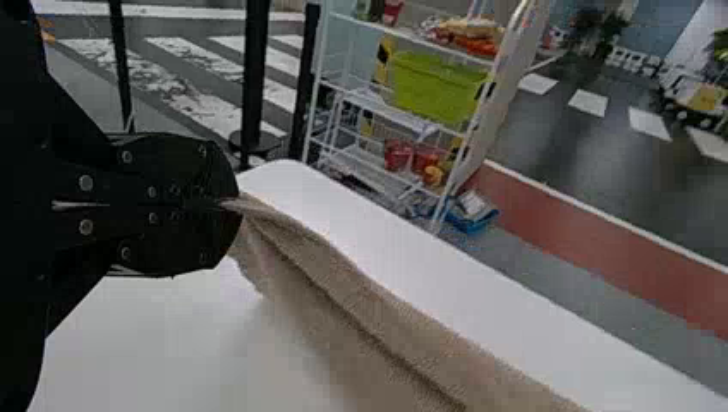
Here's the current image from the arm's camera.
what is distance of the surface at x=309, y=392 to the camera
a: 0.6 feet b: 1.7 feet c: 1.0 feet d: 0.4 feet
c
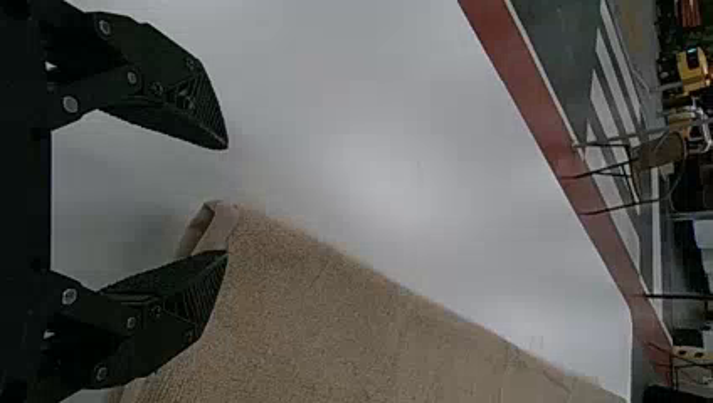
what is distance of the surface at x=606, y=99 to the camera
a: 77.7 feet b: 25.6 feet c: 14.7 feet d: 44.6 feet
c
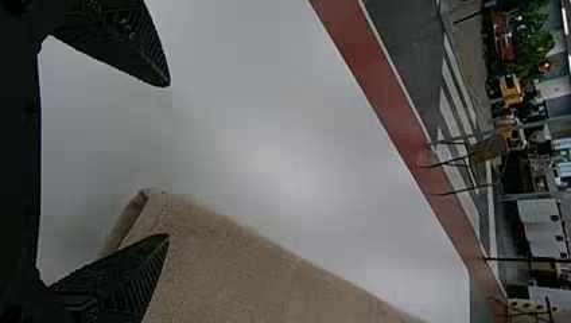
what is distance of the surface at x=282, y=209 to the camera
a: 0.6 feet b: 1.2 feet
b
